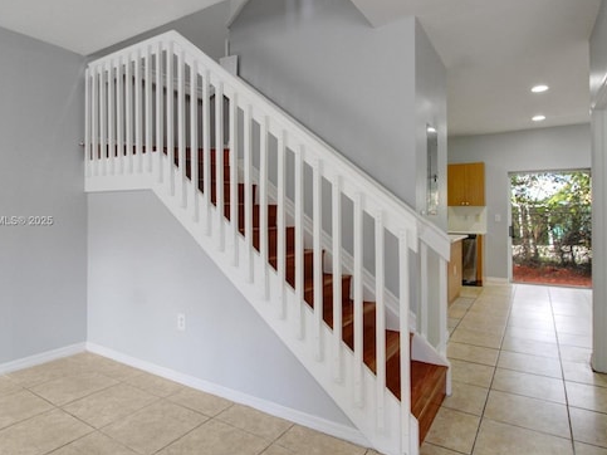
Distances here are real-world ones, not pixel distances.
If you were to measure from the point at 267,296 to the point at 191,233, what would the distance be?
741mm

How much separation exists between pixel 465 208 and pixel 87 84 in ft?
21.2

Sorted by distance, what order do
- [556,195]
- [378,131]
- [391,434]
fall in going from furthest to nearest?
[556,195] > [378,131] > [391,434]

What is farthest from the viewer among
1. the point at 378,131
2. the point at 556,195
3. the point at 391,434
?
the point at 556,195

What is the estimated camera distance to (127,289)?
3155 millimetres

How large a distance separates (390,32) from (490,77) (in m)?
1.84

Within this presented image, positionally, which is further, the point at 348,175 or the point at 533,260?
the point at 533,260

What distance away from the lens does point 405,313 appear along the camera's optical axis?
6.14 feet

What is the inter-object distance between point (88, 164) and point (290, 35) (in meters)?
2.10

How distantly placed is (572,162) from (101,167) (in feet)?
22.7

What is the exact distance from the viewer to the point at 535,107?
5.38 meters

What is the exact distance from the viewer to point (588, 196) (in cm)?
664

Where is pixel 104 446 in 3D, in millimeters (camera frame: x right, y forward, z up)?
(-1036, 2048, -1142)

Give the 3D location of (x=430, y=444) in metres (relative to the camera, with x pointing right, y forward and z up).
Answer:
(0.66, 2.10, -1.14)

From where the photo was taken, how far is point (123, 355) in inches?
125

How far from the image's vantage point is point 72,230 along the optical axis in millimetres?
3403

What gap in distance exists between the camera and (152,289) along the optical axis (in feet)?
9.69

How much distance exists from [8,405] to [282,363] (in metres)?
1.79

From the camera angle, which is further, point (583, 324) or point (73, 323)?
point (583, 324)

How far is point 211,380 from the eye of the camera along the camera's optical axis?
265 cm

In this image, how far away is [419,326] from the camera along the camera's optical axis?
2.85m

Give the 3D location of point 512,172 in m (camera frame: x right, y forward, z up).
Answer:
(3.65, 6.99, 0.96)

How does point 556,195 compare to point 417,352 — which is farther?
point 556,195
